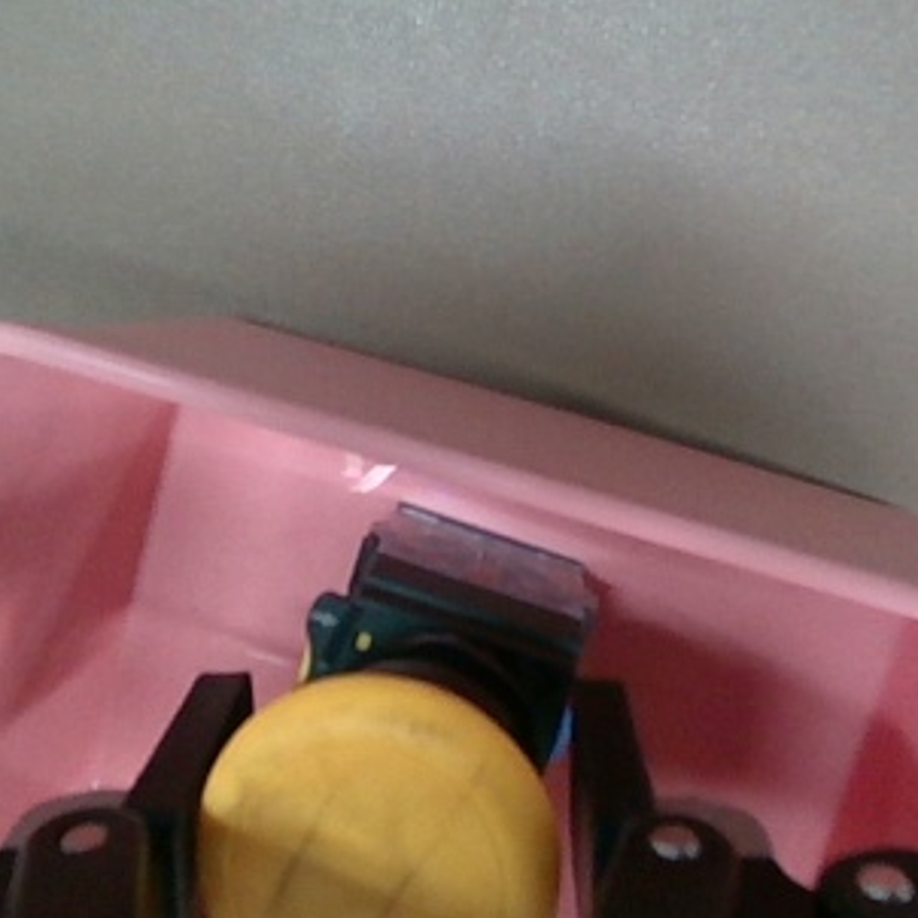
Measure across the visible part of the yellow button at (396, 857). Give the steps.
Physical size ≈ 3.8 cm
Edge pixels: (199, 857), (557, 857)
Size in the image = 557 − 199 = 358 px
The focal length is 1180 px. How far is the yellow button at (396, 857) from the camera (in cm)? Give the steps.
Distance = focal length × physical size / size in the image = 1180 × 3.8 / 358 = 12.5 cm
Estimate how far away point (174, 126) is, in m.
0.194
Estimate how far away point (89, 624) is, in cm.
18.6
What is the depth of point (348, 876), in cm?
12.0
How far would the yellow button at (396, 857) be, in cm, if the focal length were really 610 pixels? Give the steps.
Distance = focal length × physical size / size in the image = 610 × 3.8 / 358 = 6.5 cm
